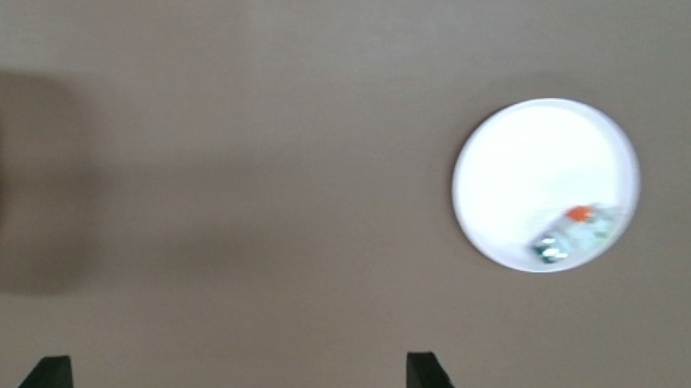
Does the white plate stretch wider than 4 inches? yes
